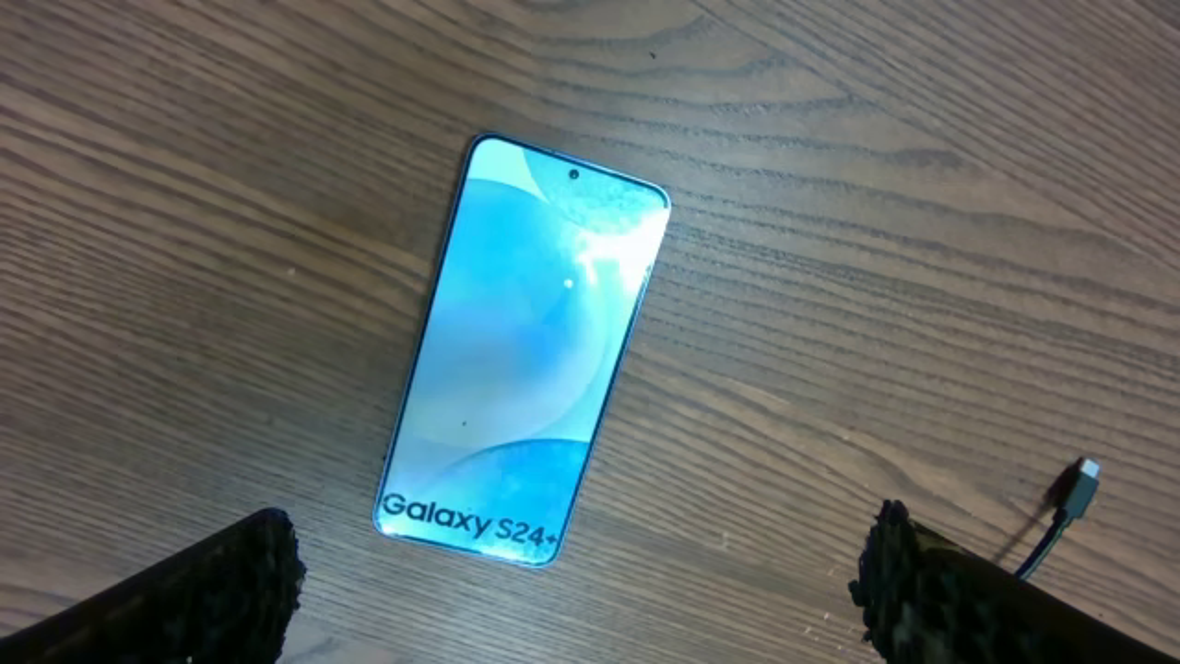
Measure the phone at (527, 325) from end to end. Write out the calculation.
Physical size ≈ 15.7 cm
Endpoints: (464, 549), (575, 159)
Size in pixels = sqrt((575 - 464)^2 + (549 - 159)^2) = 405 px
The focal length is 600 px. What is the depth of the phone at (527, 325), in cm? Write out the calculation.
Depth = focal length * physical size / size in pixels = 600 * 15.7 / 405 = 23.3 cm
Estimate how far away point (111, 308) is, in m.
0.214
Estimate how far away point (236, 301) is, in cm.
21.8
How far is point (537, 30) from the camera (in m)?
0.211
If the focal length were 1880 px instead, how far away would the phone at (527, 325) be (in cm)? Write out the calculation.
Depth = focal length * physical size / size in pixels = 1880 * 15.7 / 405 = 72.9 cm
